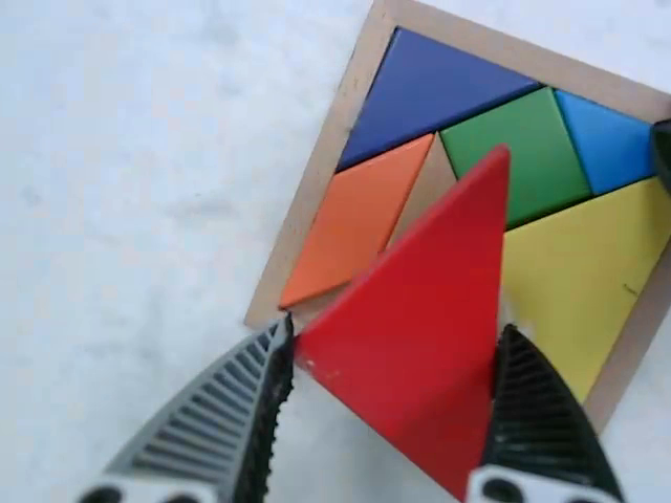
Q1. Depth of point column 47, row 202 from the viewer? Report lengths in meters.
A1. 0.189 meters

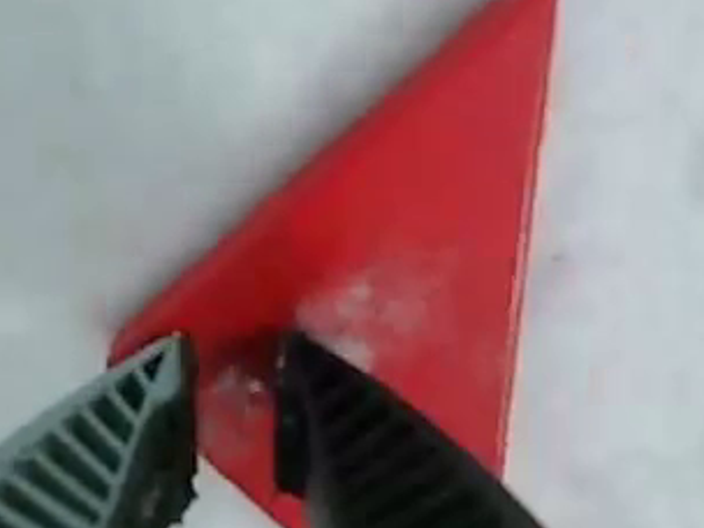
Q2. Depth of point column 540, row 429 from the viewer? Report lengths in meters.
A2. 0.132 meters

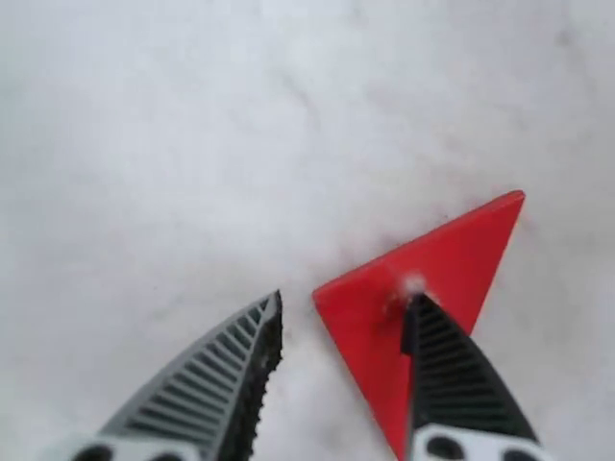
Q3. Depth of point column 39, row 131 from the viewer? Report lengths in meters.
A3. 0.135 meters

